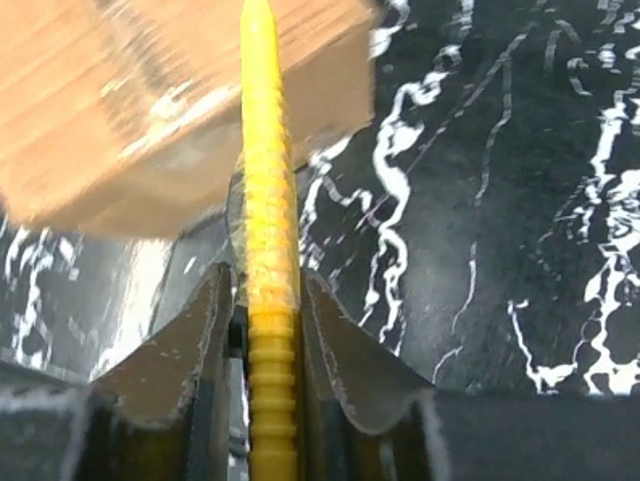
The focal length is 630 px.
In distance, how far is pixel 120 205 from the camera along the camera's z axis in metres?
0.255

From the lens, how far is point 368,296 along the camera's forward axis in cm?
38.6

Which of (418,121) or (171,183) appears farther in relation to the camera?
(418,121)

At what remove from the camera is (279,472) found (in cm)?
9.7

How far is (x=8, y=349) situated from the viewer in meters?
0.403

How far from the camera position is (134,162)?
0.217 meters

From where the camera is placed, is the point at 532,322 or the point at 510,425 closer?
the point at 510,425

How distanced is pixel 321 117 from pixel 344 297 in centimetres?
12.6

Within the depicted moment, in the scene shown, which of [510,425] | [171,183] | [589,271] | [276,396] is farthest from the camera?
[589,271]

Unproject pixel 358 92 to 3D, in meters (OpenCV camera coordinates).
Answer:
(0.018, -0.070, 0.297)

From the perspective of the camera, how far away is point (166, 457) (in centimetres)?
4.7

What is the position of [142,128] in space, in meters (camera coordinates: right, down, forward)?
(-0.062, -0.039, 0.213)

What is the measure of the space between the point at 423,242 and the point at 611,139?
0.124 metres

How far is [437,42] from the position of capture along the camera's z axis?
15.09 inches

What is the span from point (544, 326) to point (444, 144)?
12.1cm

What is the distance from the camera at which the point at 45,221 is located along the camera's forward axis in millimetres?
222

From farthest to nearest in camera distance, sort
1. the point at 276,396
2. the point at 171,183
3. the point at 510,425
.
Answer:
the point at 171,183 > the point at 276,396 > the point at 510,425

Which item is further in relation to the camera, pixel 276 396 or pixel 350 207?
pixel 350 207

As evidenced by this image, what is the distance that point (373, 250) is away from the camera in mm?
386

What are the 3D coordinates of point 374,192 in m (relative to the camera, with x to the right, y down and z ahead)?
(0.033, -0.029, 0.386)

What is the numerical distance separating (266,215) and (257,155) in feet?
0.042

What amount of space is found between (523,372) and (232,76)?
10.19 inches

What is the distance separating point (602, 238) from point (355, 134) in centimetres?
15.5
